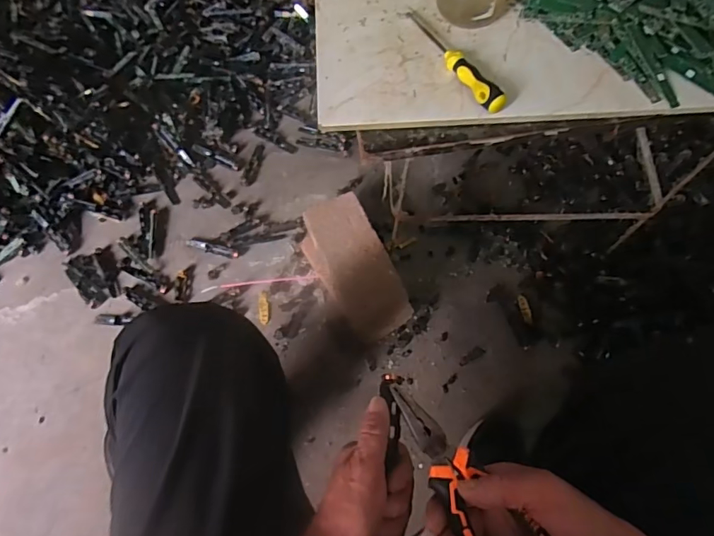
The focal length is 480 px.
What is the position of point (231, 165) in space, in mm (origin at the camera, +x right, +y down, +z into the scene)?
(-245, -200, 943)

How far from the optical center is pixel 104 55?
3.179 ft

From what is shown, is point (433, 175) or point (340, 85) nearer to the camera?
point (340, 85)

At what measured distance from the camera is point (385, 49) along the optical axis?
49.4 cm

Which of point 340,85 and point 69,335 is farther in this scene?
point 69,335

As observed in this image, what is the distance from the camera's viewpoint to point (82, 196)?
87.7cm

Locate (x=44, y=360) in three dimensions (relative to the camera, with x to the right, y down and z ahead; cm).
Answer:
(-51.5, 15.2, 79.6)

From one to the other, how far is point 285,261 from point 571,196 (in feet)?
1.793

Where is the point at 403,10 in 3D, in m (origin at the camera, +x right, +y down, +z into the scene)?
(0.050, -0.276, 0.518)

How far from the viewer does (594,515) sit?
0.316 meters

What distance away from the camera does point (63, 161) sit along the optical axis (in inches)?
34.12

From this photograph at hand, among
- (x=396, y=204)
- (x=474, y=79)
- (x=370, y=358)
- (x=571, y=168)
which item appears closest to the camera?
(x=474, y=79)

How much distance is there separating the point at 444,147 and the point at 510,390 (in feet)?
1.548

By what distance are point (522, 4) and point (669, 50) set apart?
0.154 m

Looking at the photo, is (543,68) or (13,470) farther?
(13,470)

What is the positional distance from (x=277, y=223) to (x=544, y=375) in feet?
1.747

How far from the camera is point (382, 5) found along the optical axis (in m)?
0.520

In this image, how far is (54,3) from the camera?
3.465 ft

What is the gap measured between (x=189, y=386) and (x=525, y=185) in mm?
757

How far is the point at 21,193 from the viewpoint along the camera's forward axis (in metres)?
0.850

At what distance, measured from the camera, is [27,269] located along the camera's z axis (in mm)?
852

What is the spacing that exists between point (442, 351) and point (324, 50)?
51.4 cm

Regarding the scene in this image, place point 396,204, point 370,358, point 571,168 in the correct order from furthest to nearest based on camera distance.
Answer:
point 571,168
point 370,358
point 396,204
